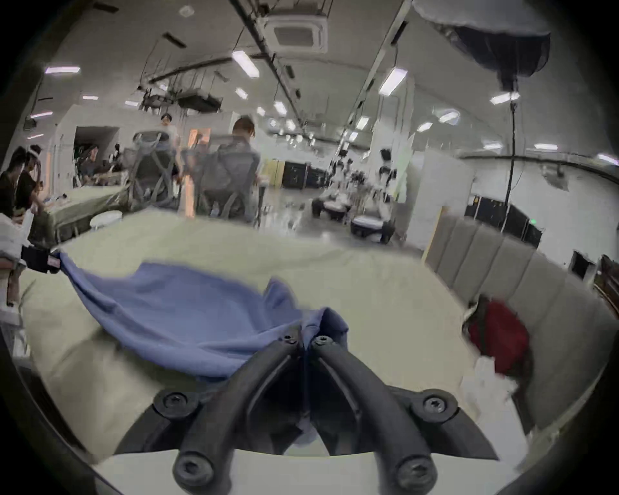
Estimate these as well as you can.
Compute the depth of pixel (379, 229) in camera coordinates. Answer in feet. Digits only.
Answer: 8.8
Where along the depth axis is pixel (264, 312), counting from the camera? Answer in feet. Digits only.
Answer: 1.4
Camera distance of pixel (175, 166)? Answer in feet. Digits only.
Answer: 4.2
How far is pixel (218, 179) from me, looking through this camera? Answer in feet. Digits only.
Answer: 3.3
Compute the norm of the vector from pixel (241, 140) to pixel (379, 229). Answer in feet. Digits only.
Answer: 7.7
